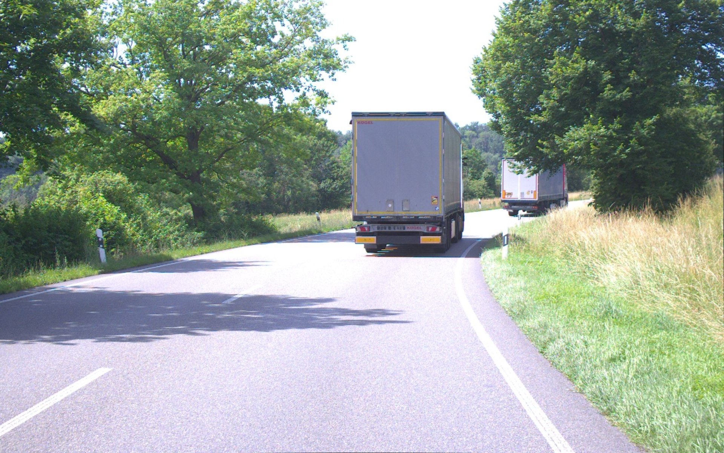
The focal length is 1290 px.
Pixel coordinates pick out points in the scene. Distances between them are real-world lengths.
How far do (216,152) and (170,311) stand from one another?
32.6 meters

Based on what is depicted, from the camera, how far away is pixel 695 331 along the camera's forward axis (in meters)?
15.1

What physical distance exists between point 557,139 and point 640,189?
357 cm

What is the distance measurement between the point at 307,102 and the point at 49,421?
47542 millimetres

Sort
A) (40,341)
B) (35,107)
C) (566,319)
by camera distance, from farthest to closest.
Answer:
1. (35,107)
2. (566,319)
3. (40,341)

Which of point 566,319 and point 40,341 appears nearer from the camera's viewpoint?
point 40,341

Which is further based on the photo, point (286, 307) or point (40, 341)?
point (286, 307)

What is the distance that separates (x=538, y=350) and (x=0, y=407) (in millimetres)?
6051

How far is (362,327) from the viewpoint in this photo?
15967 millimetres

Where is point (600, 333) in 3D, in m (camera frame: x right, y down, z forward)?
(2.46, 1.13, 13.19)

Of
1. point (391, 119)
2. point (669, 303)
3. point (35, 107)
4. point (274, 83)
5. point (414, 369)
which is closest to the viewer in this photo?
point (414, 369)

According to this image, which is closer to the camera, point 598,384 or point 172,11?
point 598,384

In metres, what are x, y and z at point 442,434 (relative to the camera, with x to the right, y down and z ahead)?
(0.55, 1.39, 8.53)

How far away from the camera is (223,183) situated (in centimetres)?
5138

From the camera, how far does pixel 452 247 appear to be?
36.9 m

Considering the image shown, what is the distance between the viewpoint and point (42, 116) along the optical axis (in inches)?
1145

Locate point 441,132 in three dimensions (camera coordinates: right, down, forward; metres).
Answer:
(2.20, -2.38, 34.56)

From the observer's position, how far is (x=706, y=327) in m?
14.8

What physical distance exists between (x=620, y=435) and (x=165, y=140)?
4418cm

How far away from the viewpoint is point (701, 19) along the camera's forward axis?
4546 centimetres

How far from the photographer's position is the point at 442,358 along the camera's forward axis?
1286 centimetres

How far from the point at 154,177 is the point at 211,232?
557 centimetres

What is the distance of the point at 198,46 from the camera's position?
5246 centimetres
